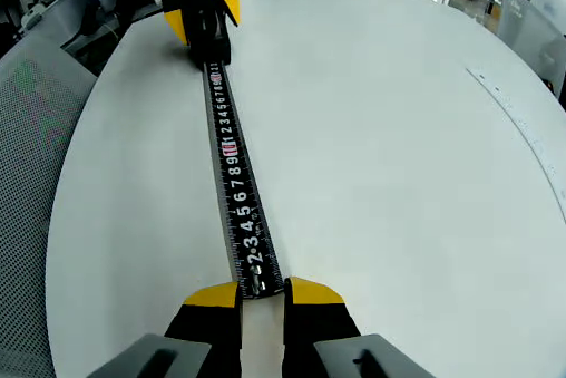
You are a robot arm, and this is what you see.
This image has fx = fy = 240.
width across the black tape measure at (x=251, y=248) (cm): 2.5
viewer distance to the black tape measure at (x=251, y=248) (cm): 12.8
